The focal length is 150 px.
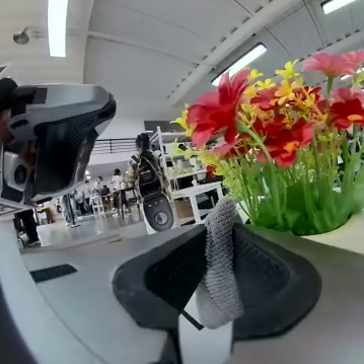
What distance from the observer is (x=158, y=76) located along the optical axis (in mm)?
2620

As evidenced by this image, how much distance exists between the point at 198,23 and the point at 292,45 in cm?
198.9

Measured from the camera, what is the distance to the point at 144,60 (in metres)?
2.111

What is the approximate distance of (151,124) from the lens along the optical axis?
4.950 meters

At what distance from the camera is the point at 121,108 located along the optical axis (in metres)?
3.596

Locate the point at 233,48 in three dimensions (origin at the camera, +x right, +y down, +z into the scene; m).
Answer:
(0.713, -2.079, 1.721)

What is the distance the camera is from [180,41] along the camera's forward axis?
5.770ft

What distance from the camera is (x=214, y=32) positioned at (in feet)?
5.228

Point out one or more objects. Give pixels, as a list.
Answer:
- pale flower pot (340, 236)

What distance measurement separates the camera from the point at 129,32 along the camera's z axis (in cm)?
148.8

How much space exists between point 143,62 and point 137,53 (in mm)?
239

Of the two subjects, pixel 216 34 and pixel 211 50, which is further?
pixel 211 50

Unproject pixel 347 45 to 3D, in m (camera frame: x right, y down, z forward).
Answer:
(3.299, -2.727, 1.133)

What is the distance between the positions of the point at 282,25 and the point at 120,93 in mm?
3443

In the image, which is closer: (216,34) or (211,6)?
(211,6)

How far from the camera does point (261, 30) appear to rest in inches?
57.17

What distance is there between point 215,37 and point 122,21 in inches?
54.90

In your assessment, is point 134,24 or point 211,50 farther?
point 211,50
